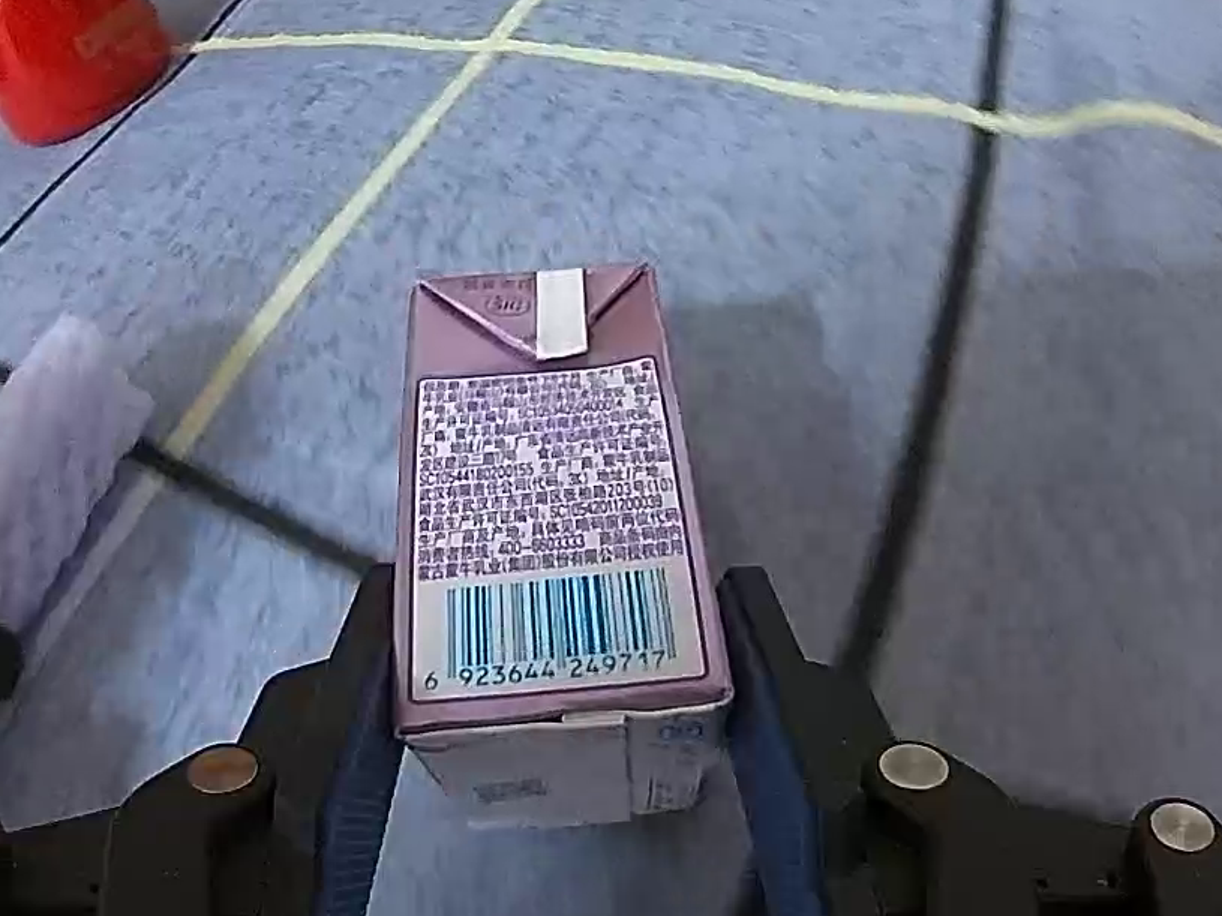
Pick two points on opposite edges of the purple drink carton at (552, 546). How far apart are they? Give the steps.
Physical size ≈ 3.5 cm
Edges: (399, 558), (701, 536)
Apparent size = √((701 - 399)² + (558 - 536)²) = 303 px
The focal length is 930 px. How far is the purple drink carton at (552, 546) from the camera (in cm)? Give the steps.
Depth = focal length × physical size / apparent size = 930 × 3.5 / 303 = 10.7 cm
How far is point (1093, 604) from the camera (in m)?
0.13
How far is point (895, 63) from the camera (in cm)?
24.0
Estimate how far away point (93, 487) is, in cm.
18.9
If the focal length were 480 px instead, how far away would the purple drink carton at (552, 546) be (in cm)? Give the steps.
Depth = focal length × physical size / apparent size = 480 × 3.5 / 303 = 5.5 cm
